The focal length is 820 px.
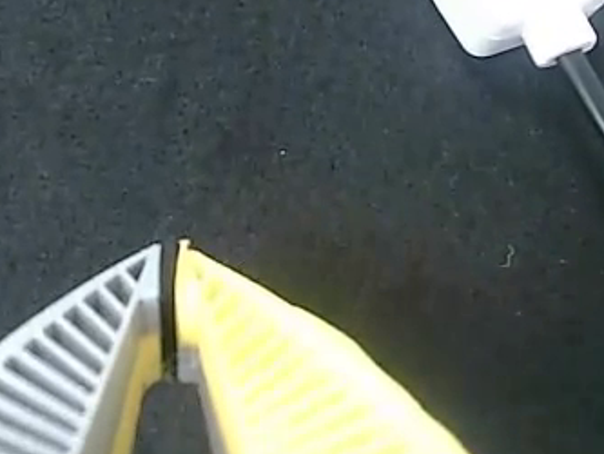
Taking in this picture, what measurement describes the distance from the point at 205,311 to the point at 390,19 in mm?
83

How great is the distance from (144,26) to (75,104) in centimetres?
2.2

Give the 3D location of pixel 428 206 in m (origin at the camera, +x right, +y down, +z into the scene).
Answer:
(0.025, -0.004, 0.165)

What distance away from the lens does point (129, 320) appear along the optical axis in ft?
0.374

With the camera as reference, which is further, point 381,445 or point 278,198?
point 278,198

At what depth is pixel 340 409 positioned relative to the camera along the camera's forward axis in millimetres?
99

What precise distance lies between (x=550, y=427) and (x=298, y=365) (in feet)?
0.238

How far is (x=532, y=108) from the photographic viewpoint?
0.171 m

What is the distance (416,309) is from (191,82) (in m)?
0.062

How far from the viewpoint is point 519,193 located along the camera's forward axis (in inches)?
6.60

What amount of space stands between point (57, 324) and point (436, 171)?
8.5 centimetres

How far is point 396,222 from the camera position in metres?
0.164

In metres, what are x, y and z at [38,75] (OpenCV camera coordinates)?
(-0.054, -0.031, 0.162)

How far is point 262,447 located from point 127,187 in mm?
79

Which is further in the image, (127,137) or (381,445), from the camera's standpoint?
(127,137)

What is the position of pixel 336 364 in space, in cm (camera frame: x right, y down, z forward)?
(0.4, 1.7, 10.6)

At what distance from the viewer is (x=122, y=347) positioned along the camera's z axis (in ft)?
0.360

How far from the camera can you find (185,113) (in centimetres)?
16.4

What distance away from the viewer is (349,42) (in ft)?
0.557

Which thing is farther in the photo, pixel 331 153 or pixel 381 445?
pixel 331 153

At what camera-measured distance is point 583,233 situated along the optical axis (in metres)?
0.167
